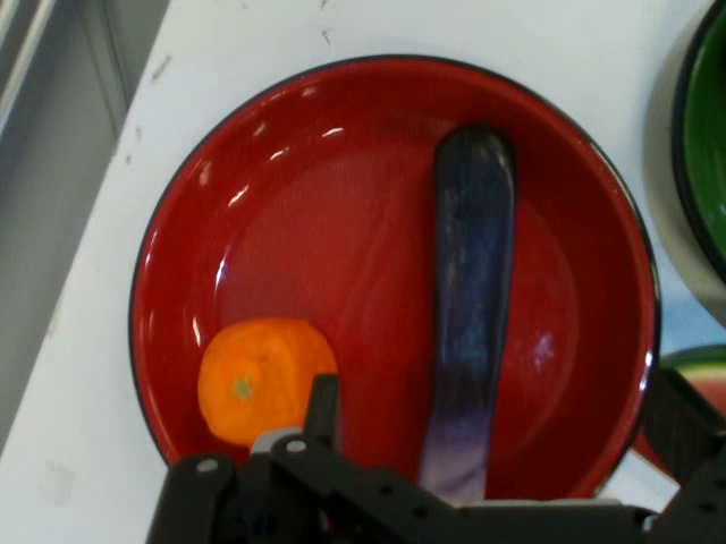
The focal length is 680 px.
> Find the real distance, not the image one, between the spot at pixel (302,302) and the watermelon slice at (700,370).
About 186 millimetres, straight-line.
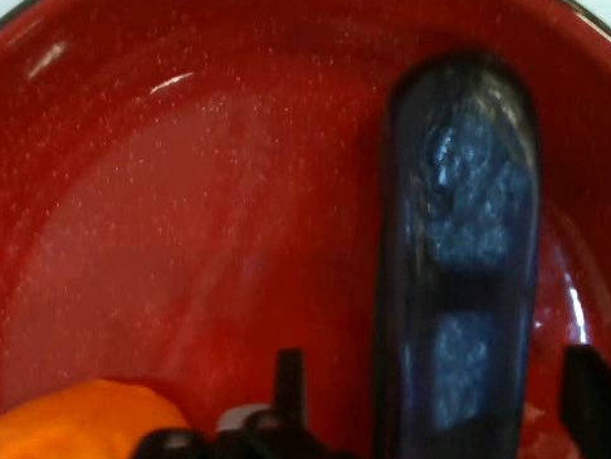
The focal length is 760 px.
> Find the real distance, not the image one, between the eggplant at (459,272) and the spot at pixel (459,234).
About 9 millimetres, straight-line.
